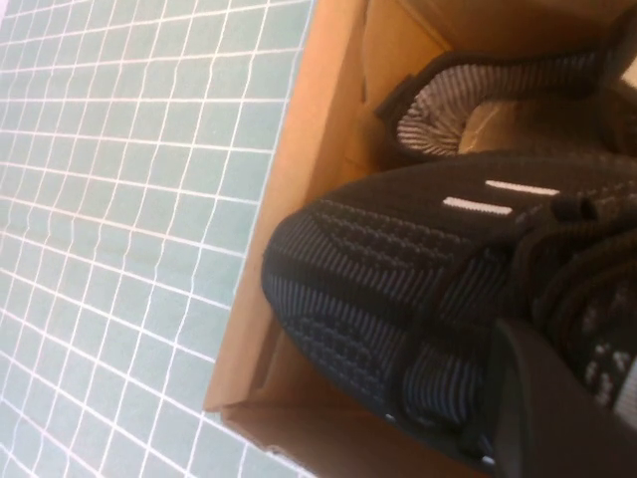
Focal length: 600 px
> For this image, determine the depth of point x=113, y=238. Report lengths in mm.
581
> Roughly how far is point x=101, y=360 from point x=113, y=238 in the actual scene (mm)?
116
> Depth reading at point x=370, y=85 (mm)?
270
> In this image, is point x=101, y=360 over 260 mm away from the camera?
yes
